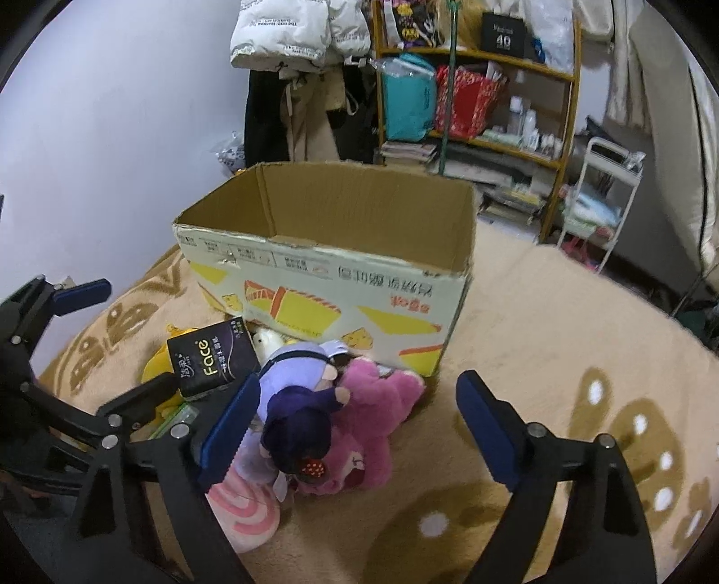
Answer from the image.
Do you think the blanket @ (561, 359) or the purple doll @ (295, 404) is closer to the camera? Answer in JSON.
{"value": "purple doll"}
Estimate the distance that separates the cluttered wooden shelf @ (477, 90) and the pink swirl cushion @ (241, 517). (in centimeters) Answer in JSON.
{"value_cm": 105.9}
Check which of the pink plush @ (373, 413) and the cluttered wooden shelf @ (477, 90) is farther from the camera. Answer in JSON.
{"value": "cluttered wooden shelf"}
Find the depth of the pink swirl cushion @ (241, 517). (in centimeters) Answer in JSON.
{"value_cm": 11.3}
